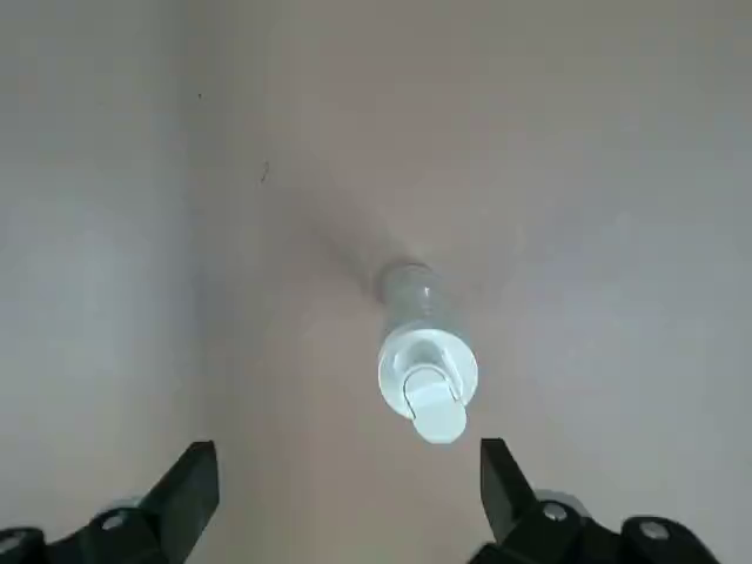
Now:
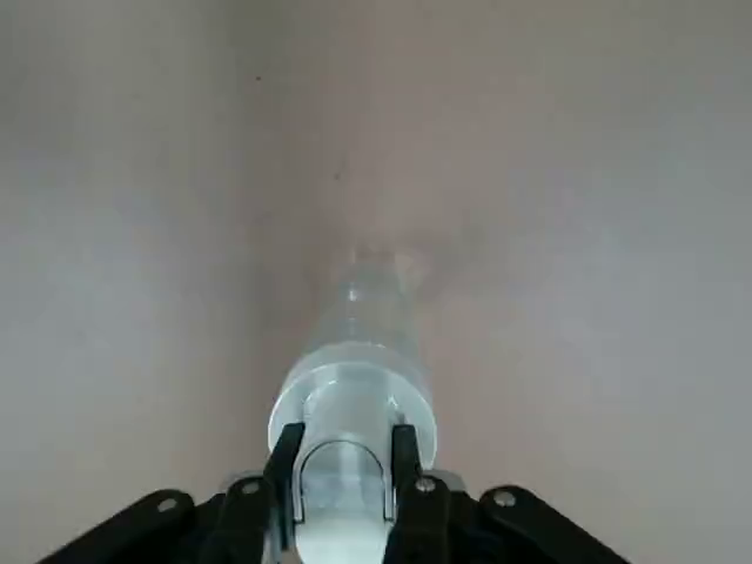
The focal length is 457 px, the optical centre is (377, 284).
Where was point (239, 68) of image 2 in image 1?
[183, 85]
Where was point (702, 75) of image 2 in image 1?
[567, 111]
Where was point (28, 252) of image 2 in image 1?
[4, 225]
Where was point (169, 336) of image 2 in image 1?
[118, 304]
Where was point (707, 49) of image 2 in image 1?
[571, 91]
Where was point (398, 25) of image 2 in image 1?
[314, 56]
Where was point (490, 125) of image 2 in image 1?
[389, 142]
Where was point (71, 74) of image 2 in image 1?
[46, 81]
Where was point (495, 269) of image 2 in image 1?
[392, 264]
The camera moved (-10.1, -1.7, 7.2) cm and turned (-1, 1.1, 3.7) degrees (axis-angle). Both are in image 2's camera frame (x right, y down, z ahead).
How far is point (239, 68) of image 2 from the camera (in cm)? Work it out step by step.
Match in image 1: (183, 85)
Lens distortion: small
Corrected for the turn = (183, 85) rotated by (1, -1.1, -3.7) degrees = (158, 87)
Parallax in x = 158 − 239 = -81 px
Pixels from centre = 158 − 377 = -219 px
Depth = (focal length × move right − pixels from centre × move ahead) / parallax = (457 × (-10.1) − (-219) × 7.2) / (-81) = (-4615.7 − (-1576.8)) / (-81) = -3038.9 / (-81) = 37.5 cm
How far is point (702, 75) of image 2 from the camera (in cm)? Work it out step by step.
Match in image 1: (567, 111)
Lens distortion: small
Corrected for the turn = (567, 111) rotated by (1, -1.1, -3.7) degrees = (546, 92)
Parallax in x = 546 − 702 = -156 px
Pixels from centre = 546 − 377 = 169 px
Depth = (focal length × move right − pixels from centre × move ahead) / parallax = (457 × (-10.1) − 169 × 7.2) / (-156) = (-4615.7 − 1216.8) / (-156) = -5832.5 / (-156) = 37.4 cm
